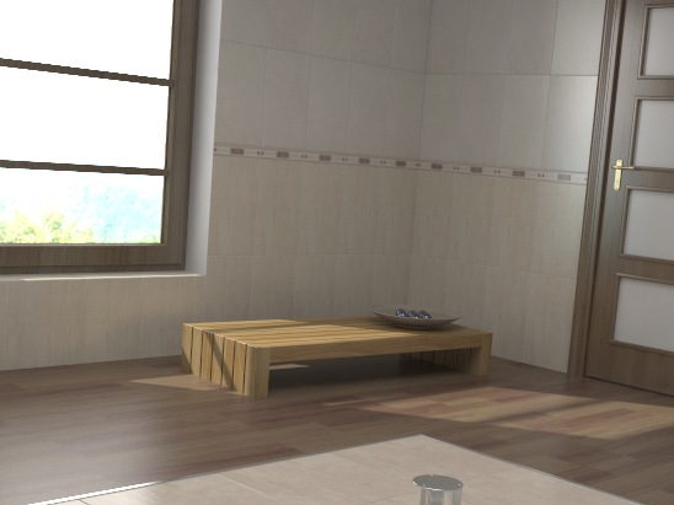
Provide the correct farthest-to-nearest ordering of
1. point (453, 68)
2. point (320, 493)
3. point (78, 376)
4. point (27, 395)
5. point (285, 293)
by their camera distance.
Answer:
point (453, 68) > point (285, 293) > point (78, 376) > point (27, 395) > point (320, 493)

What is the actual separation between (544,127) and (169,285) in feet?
7.10

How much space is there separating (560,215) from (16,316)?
281 cm

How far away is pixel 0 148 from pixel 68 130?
13.6 inches

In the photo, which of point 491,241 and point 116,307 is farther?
point 491,241

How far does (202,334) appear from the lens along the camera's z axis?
501 cm

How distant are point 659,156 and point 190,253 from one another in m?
2.43

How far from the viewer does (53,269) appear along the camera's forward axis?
5.19 m

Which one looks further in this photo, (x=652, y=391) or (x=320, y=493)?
(x=652, y=391)

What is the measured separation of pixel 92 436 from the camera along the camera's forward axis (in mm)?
3898

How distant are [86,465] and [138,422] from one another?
0.59m

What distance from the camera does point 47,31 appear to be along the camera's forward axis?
505 cm

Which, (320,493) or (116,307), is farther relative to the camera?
(116,307)

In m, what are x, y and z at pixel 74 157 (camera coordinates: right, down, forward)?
(-1.23, -0.44, 5.21)

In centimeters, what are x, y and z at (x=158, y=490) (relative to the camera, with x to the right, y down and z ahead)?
(-55, 73, 334)

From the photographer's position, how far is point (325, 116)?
5997 millimetres

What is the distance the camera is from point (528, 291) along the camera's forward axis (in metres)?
5.95

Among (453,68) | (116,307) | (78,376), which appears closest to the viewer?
(78,376)

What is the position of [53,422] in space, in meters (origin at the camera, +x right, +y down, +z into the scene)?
(-1.05, 0.63, 4.06)

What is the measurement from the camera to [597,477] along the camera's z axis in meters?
3.81

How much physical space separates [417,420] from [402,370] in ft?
3.47

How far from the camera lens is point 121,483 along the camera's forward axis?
339cm

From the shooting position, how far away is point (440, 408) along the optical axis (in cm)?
472
